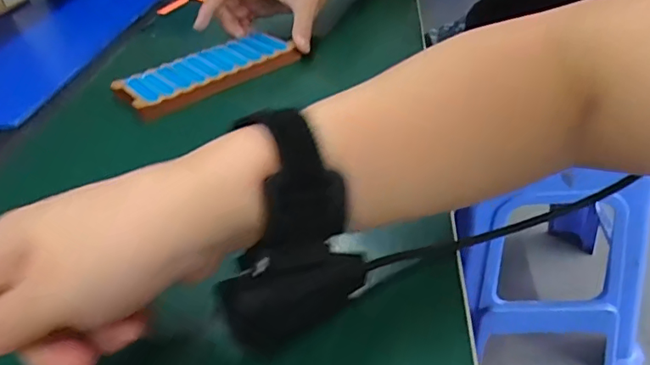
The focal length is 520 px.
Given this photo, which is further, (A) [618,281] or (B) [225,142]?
(A) [618,281]

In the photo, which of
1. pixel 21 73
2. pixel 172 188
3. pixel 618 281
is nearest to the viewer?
pixel 172 188

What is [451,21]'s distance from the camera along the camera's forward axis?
1.12m

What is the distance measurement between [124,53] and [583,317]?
881 millimetres

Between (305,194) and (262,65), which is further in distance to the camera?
(262,65)

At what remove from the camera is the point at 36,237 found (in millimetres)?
188

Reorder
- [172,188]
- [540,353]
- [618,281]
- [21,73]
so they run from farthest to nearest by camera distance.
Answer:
[540,353], [618,281], [21,73], [172,188]

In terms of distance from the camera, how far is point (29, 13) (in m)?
0.89

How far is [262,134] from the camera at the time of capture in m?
0.21

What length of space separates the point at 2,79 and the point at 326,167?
0.80 metres

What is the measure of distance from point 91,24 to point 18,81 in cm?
14.4

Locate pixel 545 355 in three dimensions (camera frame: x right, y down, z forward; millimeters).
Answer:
(461, 362, 1088)

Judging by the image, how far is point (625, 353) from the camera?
1.04 metres

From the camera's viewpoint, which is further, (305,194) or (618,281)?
(618,281)

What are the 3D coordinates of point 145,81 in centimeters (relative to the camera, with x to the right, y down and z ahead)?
(-17.3, -9.8, 50.1)

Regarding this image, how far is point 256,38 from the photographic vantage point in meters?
0.56

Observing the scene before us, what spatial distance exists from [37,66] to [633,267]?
1068mm

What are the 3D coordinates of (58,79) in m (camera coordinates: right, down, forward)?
(-0.423, -0.164, 0.826)

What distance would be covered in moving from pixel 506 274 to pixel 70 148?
89.5 cm

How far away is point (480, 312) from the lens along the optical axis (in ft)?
3.18

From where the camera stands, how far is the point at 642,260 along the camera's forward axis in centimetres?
91.1

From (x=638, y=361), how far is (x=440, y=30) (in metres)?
0.80

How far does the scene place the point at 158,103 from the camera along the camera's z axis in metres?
0.46
